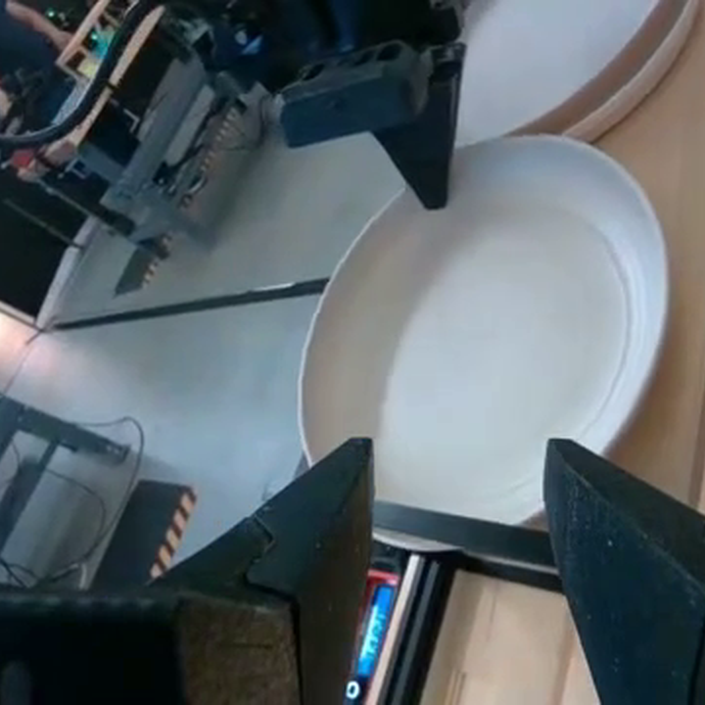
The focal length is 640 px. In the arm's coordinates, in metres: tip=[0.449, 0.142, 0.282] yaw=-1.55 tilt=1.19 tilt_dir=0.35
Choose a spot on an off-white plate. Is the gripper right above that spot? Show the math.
Off-white plate: at (486, 335)
Spot straight below the gripper: right of the picture
Gap right in the picture ≈ -0.064 m
Gap up in the picture ≈ 0.158 m
Picture right, in the arm's axes = (cos(yaw), sin(yaw)) = (cos(-1.55), sin(-1.55)) = (0.021, -1.000)
Picture up, in the arm's axes = (-sin(yaw), cos(yaw)) = (1.000, 0.021)
Move = gap right × picture right + gap up × picture up = -0.064 × (0.021, -1.000) + 0.158 × (1.000, 0.021) = (0.157, 0.067) m
Goal = tip + move = (0.449, 0.142) + (0.157, 0.067) = (0.606, 0.209) m
Distance to move = √(0.157² + 0.067²) = 0.171 m
Lined up (within 0.02 m)? 0.171 ≥ 0.02, so no
